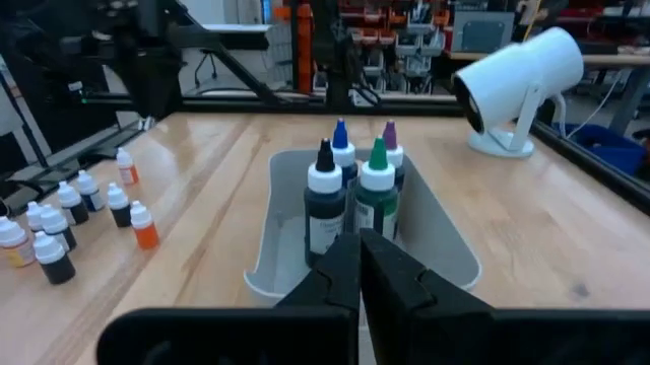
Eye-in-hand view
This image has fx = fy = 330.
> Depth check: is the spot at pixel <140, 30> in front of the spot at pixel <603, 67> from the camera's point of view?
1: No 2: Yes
2: Yes
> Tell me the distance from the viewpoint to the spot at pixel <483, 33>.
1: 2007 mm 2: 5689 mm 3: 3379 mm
1: 2007 mm
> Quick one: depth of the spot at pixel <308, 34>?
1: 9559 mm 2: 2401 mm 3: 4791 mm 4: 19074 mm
2: 2401 mm
